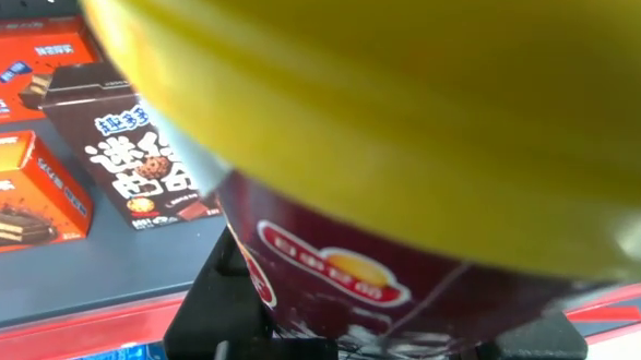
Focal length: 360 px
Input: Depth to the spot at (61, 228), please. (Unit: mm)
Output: 311 mm
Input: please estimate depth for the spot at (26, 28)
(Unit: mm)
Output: 355 mm
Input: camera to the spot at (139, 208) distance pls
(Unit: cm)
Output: 30.9 cm
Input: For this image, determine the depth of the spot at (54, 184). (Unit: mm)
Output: 288 mm
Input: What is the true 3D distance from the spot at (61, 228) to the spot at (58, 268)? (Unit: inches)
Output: 1.4 in
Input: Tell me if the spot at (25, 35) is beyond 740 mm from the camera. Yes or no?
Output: no
